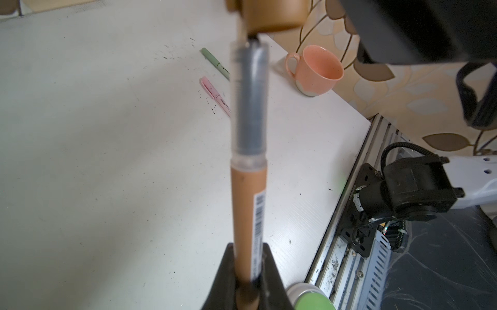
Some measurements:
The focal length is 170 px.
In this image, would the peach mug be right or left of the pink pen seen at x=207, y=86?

Right.

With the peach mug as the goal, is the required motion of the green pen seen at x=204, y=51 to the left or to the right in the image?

Right.

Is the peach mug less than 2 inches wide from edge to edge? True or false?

False.

